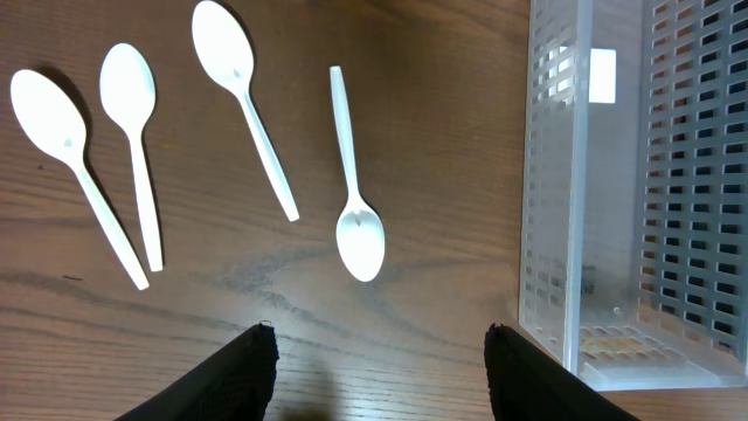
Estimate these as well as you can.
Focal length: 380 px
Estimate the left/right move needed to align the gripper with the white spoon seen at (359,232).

1.4 centimetres left

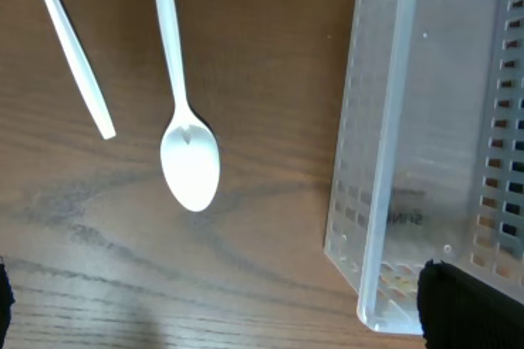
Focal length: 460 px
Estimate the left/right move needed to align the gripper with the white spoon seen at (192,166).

1.1 centimetres left

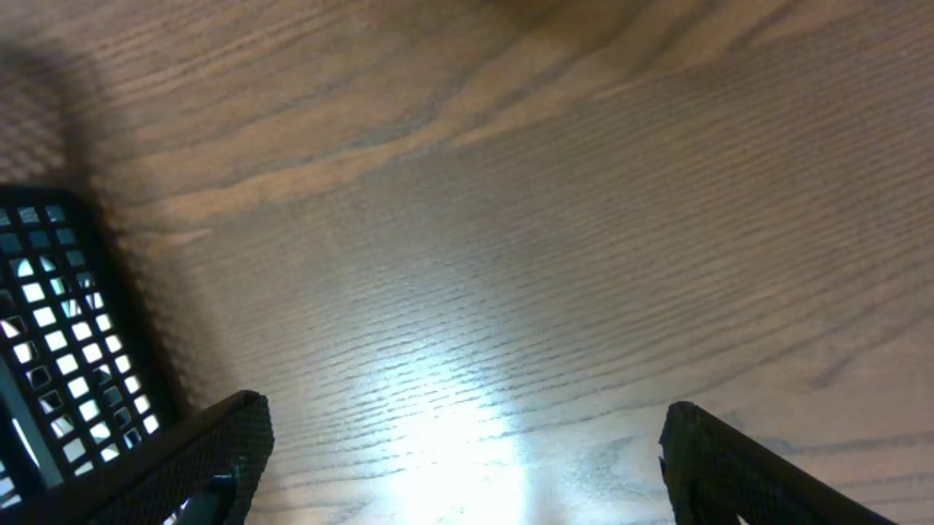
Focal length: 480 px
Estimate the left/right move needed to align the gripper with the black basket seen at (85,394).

18.1 centimetres left

